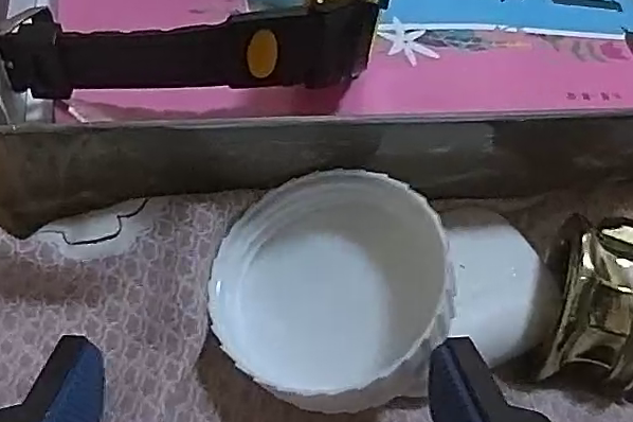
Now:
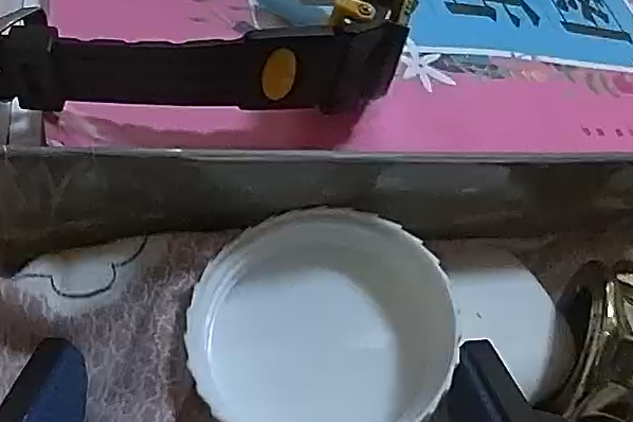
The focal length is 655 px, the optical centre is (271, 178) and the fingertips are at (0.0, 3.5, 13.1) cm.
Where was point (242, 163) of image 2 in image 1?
[225, 130]
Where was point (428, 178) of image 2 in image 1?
[405, 140]
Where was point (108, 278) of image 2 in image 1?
[114, 228]
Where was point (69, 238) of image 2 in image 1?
[78, 205]
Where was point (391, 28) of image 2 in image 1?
[361, 5]
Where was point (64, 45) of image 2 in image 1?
[67, 38]
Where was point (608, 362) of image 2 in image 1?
[586, 307]
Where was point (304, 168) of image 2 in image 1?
[280, 131]
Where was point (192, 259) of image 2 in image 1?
[196, 218]
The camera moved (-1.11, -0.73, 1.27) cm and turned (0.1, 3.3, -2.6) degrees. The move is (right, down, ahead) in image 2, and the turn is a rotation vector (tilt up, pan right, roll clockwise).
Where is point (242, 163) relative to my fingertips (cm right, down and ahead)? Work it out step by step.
In image 1: (225, 130)
Lens distortion: small
Without the rotation = (225, 130) rotated by (-0.1, -3.3, 2.6) degrees = (189, 128)
Disparity in x = 189 - 242 = -53 px
Pixels from centre = 189 - 271 = -82 px
Depth = (focal length × move right - pixels from centre × move ahead) / disparity = (655 × (-1.11) - (-82) × 1.27) / (-53) = (-727.05 - (-104.14)) / (-53) = -622.91 / (-53) = 11.8 cm
Right of the camera = (x - centre x) × depth / focal length = (242 - 271) × 11.8 / 655 = -0.5 cm
Down from the camera = (y - centre y) × depth / focal length = (163 - 178) × 11.8 / 655 = -0.3 cm
Offset = (right, down, depth) - fingertips = (-0.5, -0.3, 11.8) - (0.0, 3.5, 13.1) = (-0.5, -3.8, -1.3) cm
Is that point where the fingertips would close? no
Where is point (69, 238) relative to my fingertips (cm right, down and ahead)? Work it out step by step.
In image 1: (78, 205)
Lens distortion: small
Without the rotation = (78, 205) rotated by (-0.1, -3.3, 2.6) degrees = (35, 197)
Disparity in y = 197 - 238 = -41 px
Pixels from centre = 197 - 178 = 19 px
Depth = (focal length × move down - pixels from centre × move ahead) / disparity = (655 × (-0.73) - 19 × 1.27) / (-41) = (-478.15 - 24.13) / (-41) = -502.28 / (-41) = 12.3 cm
Right of the camera = (x - centre x) × depth / focal length = (69 - 271) × 12.3 / 655 = -3.8 cm
Down from the camera = (y - centre y) × depth / focal length = (238 - 178) × 12.3 / 655 = 1.1 cm
Offset = (right, down, depth) - fingertips = (-3.8, 1.1, 12.3) - (0.0, 3.5, 13.1) = (-3.8, -2.4, -0.8) cm
Is that point where the fingertips would close? no
